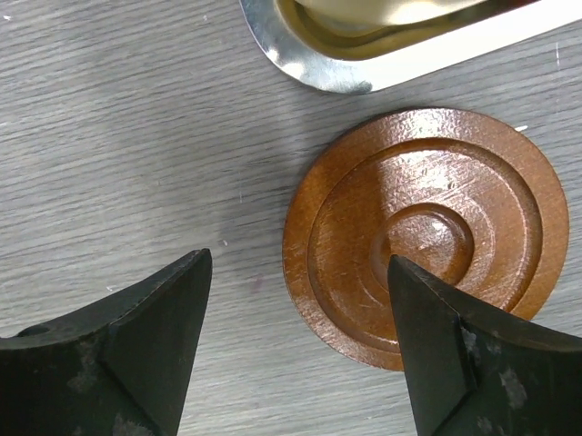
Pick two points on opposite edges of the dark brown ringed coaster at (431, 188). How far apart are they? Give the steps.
Actual size ≈ 10.8 cm
Opposite edges: (288, 284), (557, 176)
Size in the image = √((557 − 288)² + (284 − 176)²) = 290 px
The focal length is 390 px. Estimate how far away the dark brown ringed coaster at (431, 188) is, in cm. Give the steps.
Distance from the camera = focal length × actual size / size in the image = 390 × 10.8 / 290 = 14.5 cm
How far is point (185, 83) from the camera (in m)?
0.144
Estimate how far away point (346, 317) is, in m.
0.165
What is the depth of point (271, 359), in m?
0.181
